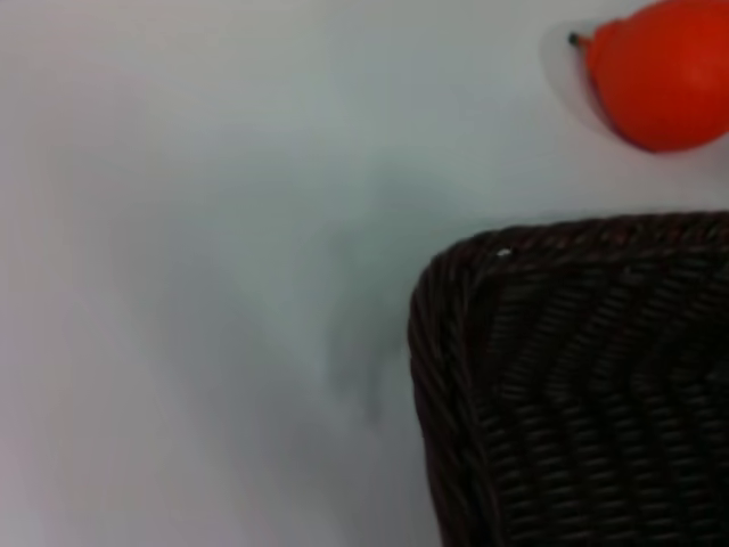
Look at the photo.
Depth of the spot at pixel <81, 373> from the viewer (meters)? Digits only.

0.290

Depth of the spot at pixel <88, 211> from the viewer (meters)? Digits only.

0.322

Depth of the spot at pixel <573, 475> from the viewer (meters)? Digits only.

0.315

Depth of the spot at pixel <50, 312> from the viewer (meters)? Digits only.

0.299

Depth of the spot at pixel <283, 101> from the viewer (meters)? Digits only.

0.366

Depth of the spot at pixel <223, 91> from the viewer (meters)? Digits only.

0.364

